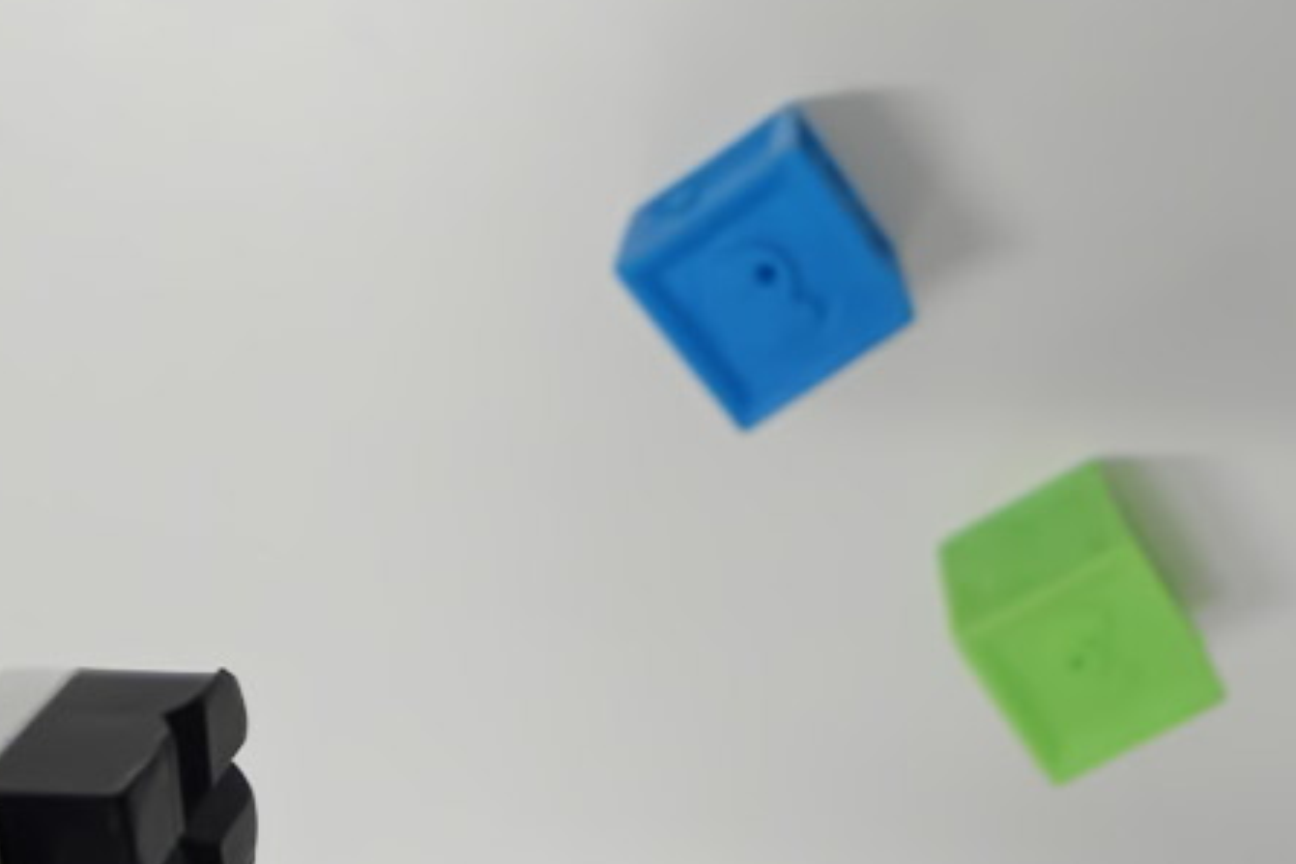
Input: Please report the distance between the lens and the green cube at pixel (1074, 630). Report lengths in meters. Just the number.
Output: 0.387
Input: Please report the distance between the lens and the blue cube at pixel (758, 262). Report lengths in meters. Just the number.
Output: 0.351
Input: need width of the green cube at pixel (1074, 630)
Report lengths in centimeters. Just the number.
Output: 5.4
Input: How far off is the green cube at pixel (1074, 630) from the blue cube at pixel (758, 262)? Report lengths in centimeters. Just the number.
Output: 13.0
